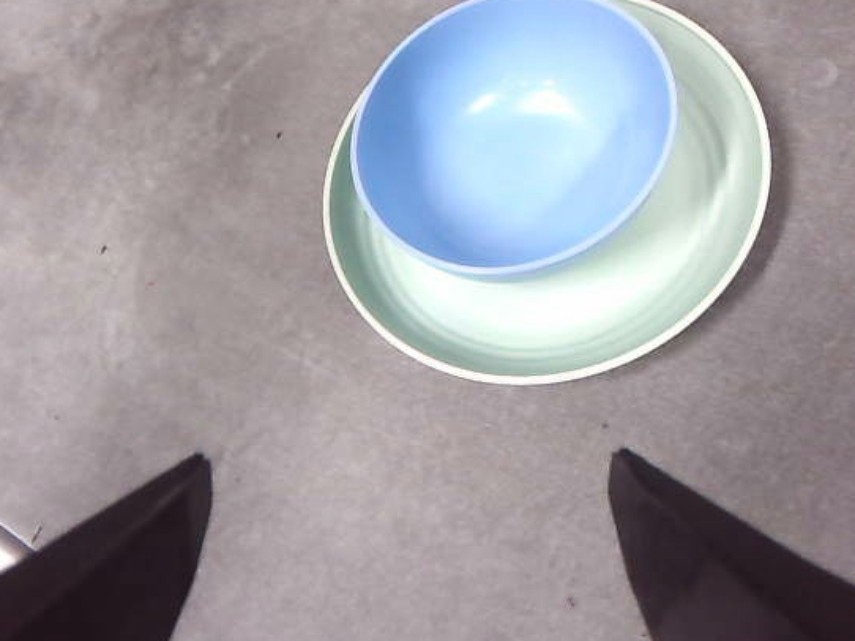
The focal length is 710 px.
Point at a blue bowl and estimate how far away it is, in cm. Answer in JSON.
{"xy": [515, 128], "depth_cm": 36.4}
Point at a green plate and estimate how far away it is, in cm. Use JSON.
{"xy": [581, 318], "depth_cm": 31.7}
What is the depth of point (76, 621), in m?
0.082
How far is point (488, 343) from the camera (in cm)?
32.4
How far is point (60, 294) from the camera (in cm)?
41.4
